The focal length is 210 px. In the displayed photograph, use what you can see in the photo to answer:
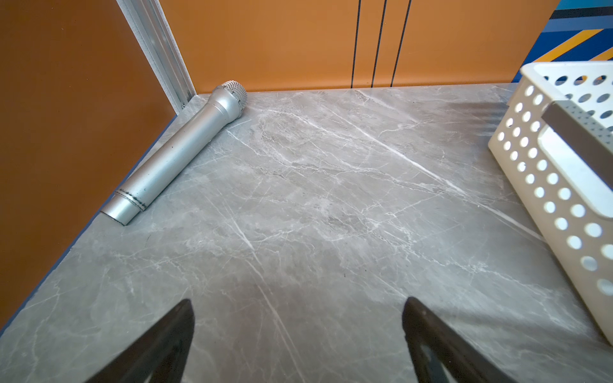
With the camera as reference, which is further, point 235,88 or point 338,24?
point 338,24

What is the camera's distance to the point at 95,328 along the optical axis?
16.4 centimetres

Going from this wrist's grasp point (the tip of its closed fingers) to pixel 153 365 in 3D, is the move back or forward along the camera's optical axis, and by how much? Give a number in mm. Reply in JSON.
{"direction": "back", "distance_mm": 29}

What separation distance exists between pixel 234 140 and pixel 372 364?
0.272m

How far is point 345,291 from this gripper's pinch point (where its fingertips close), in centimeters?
8.3

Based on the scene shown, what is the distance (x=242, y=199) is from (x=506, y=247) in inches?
9.50

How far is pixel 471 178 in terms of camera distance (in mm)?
224

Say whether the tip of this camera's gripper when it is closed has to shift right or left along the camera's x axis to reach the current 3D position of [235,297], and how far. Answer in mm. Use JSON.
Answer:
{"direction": "left", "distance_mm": 51}

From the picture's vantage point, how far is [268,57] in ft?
1.286

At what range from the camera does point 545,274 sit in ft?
0.529

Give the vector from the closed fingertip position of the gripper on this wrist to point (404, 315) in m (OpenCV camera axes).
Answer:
(0.048, 0.004, 0.003)

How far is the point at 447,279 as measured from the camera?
0.165 m

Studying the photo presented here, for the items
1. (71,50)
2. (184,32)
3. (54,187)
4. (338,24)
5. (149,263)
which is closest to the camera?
(149,263)

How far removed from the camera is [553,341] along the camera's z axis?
0.450 feet

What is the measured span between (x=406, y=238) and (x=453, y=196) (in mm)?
71

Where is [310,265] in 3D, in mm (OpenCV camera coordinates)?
(9, 61, 182)

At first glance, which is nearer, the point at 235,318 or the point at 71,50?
the point at 235,318

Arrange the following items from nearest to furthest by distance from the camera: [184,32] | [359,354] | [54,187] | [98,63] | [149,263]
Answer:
[359,354] < [149,263] < [54,187] < [98,63] < [184,32]

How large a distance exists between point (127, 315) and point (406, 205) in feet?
0.837

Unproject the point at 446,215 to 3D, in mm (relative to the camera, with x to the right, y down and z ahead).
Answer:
(136, 24, 199)

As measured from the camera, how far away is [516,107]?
8.00 inches

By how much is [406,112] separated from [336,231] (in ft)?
0.715

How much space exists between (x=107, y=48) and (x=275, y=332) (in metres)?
0.400

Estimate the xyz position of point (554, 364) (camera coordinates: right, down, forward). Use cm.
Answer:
(15.5, 10.0, 13.0)

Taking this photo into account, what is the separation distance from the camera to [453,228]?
0.625 ft

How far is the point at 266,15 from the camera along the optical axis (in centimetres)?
34.8

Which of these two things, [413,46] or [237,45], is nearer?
[413,46]
